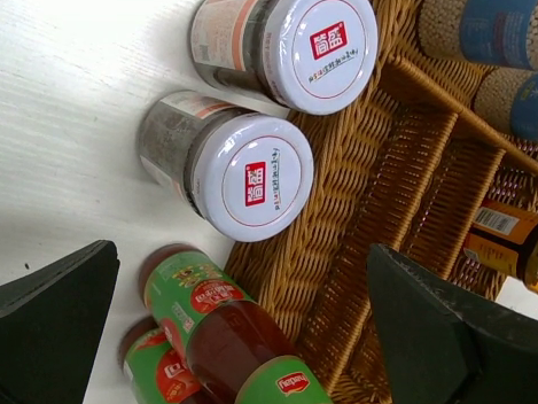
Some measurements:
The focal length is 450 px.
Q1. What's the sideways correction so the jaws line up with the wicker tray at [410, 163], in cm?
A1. Best guess: 12.5 cm right.

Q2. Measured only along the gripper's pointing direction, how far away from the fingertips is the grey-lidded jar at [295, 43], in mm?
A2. It's 96 mm.

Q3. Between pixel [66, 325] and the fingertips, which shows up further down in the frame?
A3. In the frame, pixel [66, 325] appears further down.

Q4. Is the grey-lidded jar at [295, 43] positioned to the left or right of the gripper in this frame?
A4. From what I can see, right.

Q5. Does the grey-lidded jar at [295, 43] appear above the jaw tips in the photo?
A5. Yes.

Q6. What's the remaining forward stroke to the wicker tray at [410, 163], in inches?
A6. 6.5 in.

